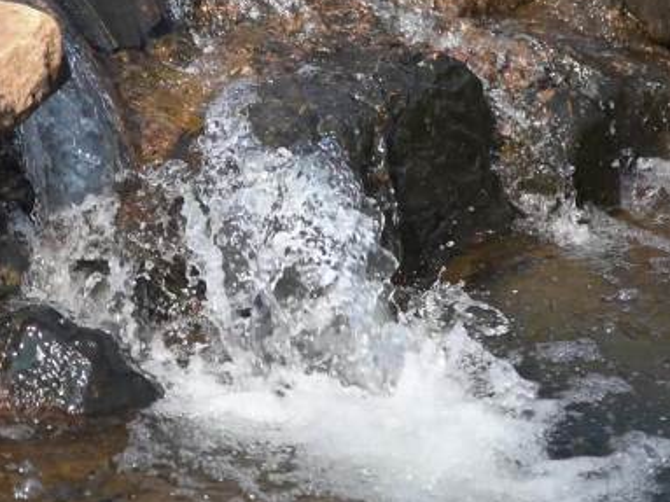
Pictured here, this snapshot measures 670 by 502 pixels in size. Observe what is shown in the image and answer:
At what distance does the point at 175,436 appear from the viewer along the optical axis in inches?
198

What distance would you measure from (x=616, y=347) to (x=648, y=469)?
894 millimetres

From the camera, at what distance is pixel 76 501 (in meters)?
4.61

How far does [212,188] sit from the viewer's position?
5.93 metres

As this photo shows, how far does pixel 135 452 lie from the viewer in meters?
4.91

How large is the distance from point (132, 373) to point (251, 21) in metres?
2.34

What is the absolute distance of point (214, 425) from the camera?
202 inches

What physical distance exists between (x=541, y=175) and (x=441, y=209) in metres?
0.62

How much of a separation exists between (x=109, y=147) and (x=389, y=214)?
1.13m

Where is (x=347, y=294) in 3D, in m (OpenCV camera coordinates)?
(0.04, 0.16, 5.78)

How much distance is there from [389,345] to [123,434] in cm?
111

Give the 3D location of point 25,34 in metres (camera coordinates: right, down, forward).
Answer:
(-1.01, -0.71, 5.10)

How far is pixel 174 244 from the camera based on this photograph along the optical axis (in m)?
5.81

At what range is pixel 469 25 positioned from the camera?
293 inches

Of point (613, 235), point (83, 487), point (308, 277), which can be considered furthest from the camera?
point (613, 235)

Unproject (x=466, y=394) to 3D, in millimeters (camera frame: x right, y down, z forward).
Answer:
(449, 491, 5425)

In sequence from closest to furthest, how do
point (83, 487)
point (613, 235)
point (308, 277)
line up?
1. point (83, 487)
2. point (308, 277)
3. point (613, 235)

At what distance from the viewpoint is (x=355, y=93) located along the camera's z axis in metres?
6.38

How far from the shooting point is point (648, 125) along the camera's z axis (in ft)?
24.2

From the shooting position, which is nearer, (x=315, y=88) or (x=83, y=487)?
(x=83, y=487)

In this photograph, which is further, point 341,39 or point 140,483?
point 341,39

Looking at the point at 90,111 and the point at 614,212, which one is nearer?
the point at 90,111

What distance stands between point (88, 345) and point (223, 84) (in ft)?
5.48
